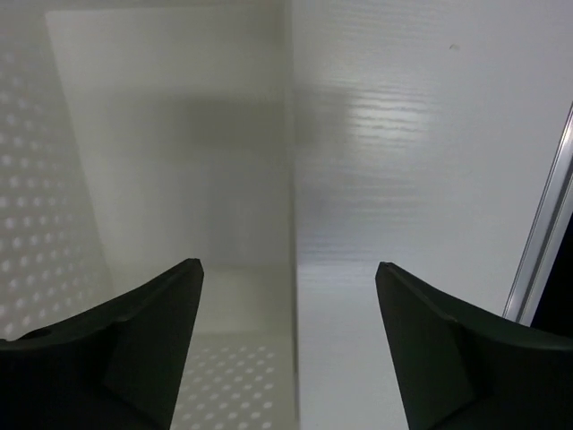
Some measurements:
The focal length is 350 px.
Input: How far is the white perforated bin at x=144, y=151 from where the picture was taken (centimetres)?
Output: 19.0 centimetres
Input: What side-to-side motion aligns the claw with the white perforated bin (centimetres)?
Output: 7.7 centimetres left
